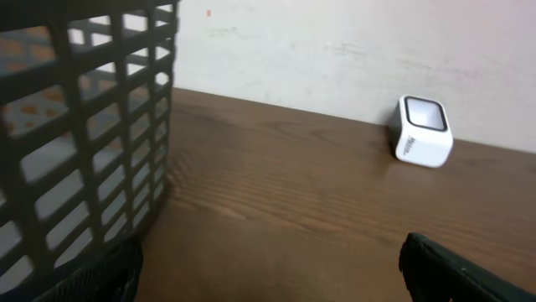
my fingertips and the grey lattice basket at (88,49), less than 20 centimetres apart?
yep
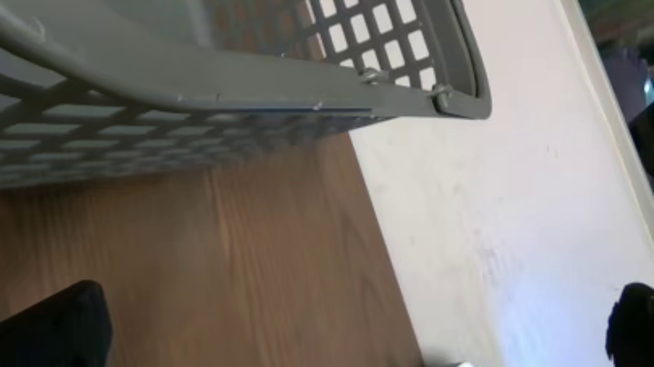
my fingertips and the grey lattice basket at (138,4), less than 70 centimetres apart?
yep
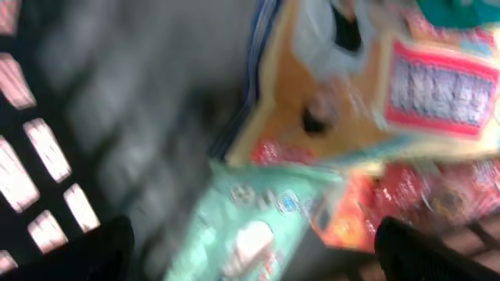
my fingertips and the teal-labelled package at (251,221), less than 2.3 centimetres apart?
nope
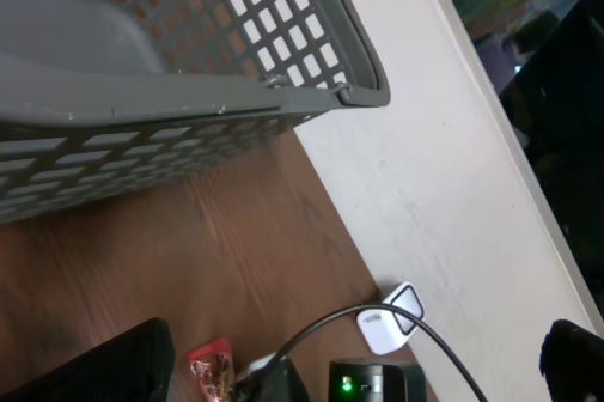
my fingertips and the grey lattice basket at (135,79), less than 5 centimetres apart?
nope
